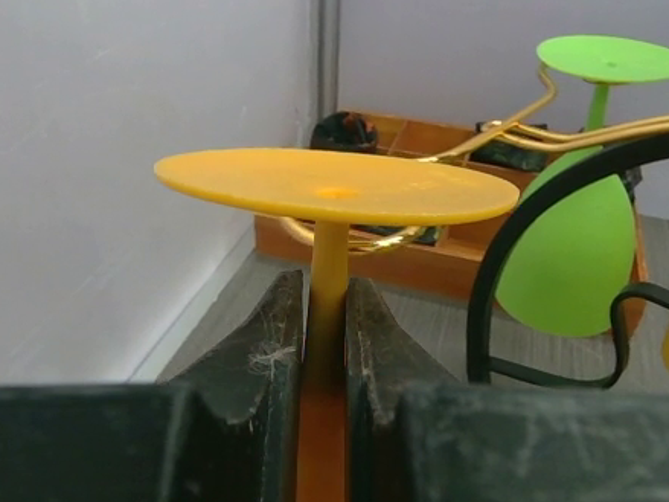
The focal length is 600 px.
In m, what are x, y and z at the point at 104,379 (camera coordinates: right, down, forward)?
(-0.170, 0.094, 0.443)

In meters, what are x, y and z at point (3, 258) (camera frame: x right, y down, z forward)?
(-0.182, 0.004, 0.326)

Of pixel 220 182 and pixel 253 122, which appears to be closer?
pixel 220 182

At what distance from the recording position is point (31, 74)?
31.4cm

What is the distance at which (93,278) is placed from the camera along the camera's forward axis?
0.407m

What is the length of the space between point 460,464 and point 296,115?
0.698 meters

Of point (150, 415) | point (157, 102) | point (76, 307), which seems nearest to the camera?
point (150, 415)

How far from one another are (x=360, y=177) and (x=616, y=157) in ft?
0.452

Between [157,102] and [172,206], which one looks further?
[172,206]

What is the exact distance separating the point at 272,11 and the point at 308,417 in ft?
1.777

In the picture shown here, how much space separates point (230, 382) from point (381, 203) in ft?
0.148

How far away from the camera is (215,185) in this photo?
0.110m

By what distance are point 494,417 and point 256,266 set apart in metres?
0.544

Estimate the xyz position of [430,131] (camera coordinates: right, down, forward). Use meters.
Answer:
(0.118, -0.146, 0.728)

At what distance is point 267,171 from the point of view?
131 mm

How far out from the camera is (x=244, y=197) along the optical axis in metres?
0.104

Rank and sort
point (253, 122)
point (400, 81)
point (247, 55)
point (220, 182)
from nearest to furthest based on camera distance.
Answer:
point (220, 182)
point (247, 55)
point (253, 122)
point (400, 81)

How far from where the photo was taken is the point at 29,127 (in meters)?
0.322

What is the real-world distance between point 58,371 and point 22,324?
2.16 inches

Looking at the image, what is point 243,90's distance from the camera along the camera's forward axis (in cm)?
56.2

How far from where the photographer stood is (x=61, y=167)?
352mm

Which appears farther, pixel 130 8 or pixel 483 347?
pixel 130 8

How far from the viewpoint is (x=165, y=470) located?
0.126ft
